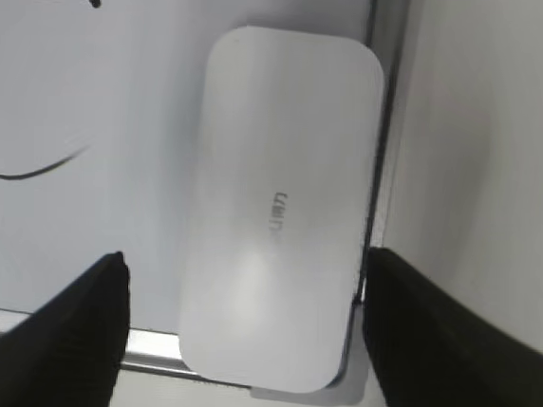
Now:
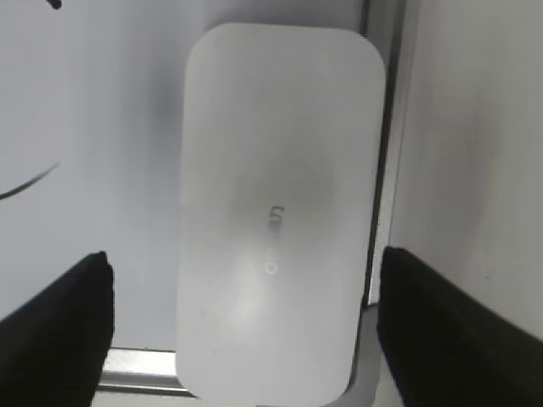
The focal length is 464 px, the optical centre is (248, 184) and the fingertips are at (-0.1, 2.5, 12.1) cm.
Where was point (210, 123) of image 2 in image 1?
[225, 115]
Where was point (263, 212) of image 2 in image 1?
[267, 199]
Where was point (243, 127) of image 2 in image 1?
[255, 120]
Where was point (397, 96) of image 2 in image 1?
[395, 104]
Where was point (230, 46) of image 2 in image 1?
[249, 48]
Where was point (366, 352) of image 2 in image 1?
[358, 348]
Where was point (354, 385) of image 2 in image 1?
[344, 378]
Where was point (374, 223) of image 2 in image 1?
[369, 223]
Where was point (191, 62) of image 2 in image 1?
[212, 59]
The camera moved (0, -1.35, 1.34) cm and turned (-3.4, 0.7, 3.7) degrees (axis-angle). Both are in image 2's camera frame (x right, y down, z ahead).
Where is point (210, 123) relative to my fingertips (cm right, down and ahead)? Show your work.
Same point in image 1: (225, 115)
Lens distortion: small
Corrected for the turn = (225, 115) rotated by (3.4, -0.7, -3.7) degrees = (214, 88)
Shift in y = 88 - 123 = -35 px
Pixels from centre = 88 - 184 = -96 px
Depth = (focal length * move down - pixels from centre * move ahead) / shift = (464 * (-1.35) - (-96) * 1.34) / (-35) = (-626.4 - (-128.64)) / (-35) = -497.76 / (-35) = 14.2 cm
Right of the camera = (x - centre x) * depth / focal length = (210 - 248) * 14.2 / 464 = -1.2 cm
Down from the camera = (y - centre y) * depth / focal length = (123 - 184) * 14.2 / 464 = -1.9 cm
From the fingertips = (right, down, depth) - fingertips = (-1.2, -1.9, 14.2) - (-0.1, 2.5, 12.1) = (-1.1, -4.4, 2.1) cm
Between the fingers? no
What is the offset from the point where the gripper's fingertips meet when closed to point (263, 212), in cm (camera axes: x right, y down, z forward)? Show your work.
Same point in image 1: (267, 199)
Lens distortion: small
Corrected for the turn = (267, 199) rotated by (3.4, -0.7, -3.7) degrees = (261, 170)
Shift in y = 170 - 212 = -42 px
Pixels from centre = 170 - 184 = -14 px
Depth = (focal length * move down - pixels from centre * move ahead) / shift = (464 * (-1.35) - (-14) * 1.34) / (-42) = (-626.4 - (-18.76)) / (-42) = -607.64 / (-42) = 14.5 cm
Right of the camera = (x - centre x) * depth / focal length = (263 - 248) * 14.5 / 464 = 0.5 cm
Down from the camera = (y - centre y) * depth / focal length = (212 - 184) * 14.5 / 464 = 0.9 cm
From the fingertips = (right, down, depth) - fingertips = (0.5, 0.9, 14.5) - (-0.1, 2.5, 12.1) = (0.6, -1.6, 2.4) cm
Between the fingers? no
